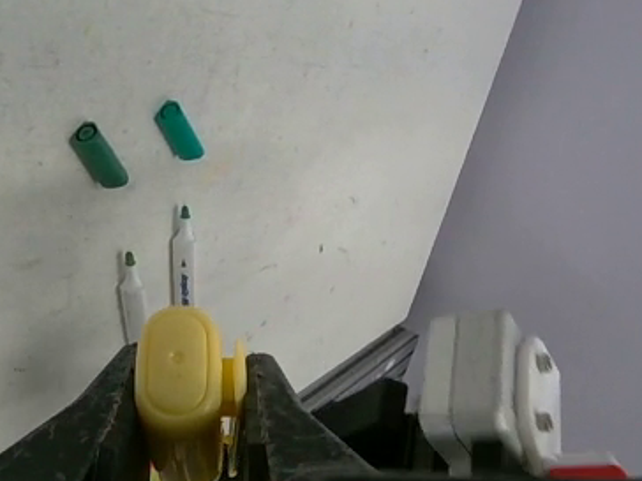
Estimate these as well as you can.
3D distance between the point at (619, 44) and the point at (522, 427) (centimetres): 59.1
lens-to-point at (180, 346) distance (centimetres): 11.3
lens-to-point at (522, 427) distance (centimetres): 19.1
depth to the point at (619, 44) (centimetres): 69.0
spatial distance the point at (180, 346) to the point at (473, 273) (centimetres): 72.4
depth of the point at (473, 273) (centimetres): 81.0
